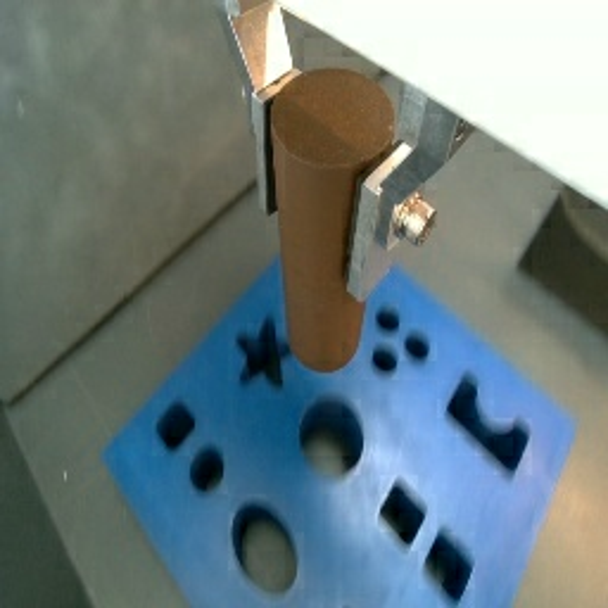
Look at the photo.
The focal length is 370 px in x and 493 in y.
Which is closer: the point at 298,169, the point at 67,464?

point at 298,169

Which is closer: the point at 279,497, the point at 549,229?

point at 279,497

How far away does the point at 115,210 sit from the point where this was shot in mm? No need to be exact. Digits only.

336

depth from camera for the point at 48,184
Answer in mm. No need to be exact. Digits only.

306

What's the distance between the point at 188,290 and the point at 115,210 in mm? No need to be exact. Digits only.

85

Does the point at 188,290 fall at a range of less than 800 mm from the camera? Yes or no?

Yes.

